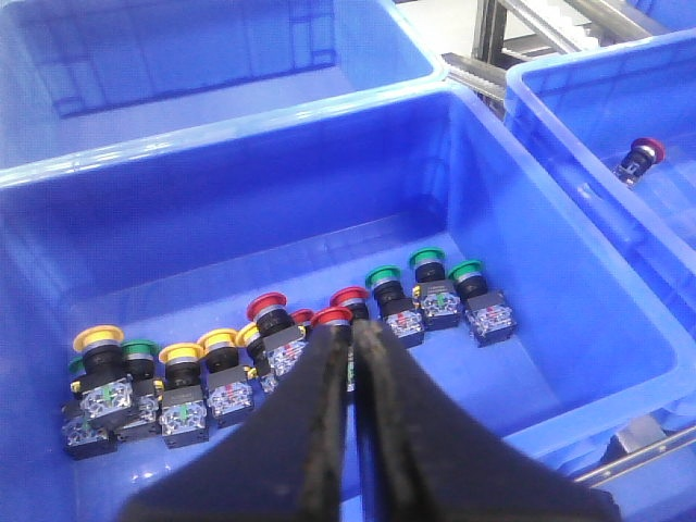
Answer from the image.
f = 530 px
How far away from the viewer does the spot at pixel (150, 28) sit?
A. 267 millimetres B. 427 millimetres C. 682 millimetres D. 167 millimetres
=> C.
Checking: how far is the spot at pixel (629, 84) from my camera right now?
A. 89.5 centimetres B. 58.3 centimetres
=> B.
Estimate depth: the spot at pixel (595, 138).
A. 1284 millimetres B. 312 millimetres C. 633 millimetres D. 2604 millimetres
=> C.
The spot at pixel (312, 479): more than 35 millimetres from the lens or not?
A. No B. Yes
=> B.
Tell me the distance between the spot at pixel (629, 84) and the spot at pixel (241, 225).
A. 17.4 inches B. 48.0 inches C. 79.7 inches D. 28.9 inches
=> A.
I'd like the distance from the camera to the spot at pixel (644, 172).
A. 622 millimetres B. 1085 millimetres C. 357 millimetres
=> A.
